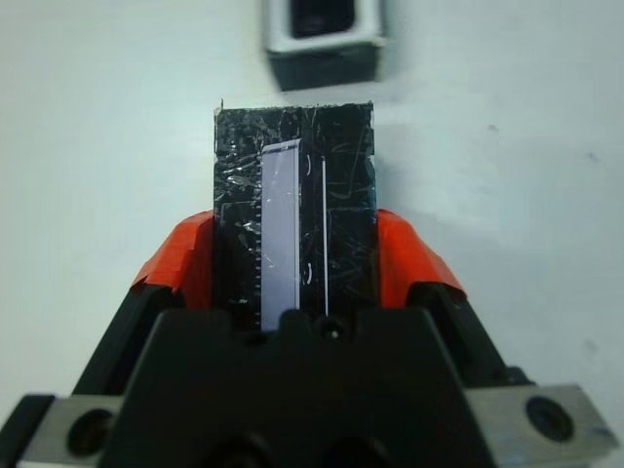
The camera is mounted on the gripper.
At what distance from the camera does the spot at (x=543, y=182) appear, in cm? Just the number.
11
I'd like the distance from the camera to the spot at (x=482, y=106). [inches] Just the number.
5
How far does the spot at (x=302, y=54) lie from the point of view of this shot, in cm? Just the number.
11
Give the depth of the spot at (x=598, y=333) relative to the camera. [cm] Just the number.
10
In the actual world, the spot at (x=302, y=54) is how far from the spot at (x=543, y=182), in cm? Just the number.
10
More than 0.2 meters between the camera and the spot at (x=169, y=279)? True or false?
false
